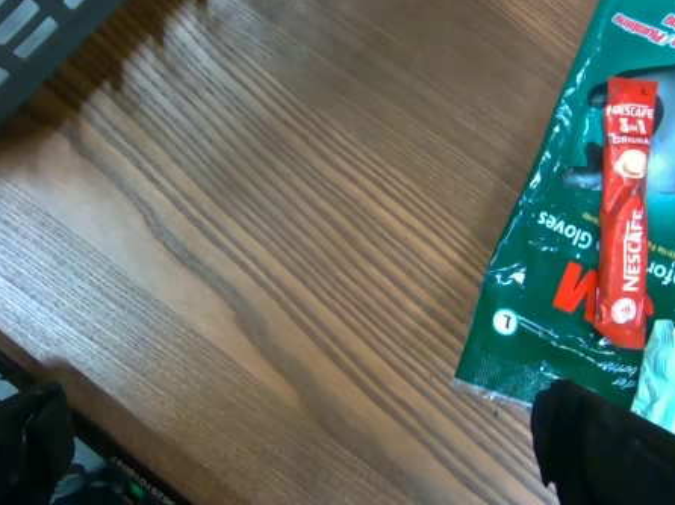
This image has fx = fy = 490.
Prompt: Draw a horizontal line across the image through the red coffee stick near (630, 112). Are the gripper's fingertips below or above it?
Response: In the image, the gripper's fingertips are below the red coffee stick near (630, 112).

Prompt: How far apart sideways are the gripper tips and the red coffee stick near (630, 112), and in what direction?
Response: I'd say 18.5 cm to the right.

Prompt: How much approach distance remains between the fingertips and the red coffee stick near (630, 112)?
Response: Close to 21.4 cm.

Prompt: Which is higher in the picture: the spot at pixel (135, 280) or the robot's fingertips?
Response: In the picture, the spot at pixel (135, 280) appears higher than the robot's fingertips.

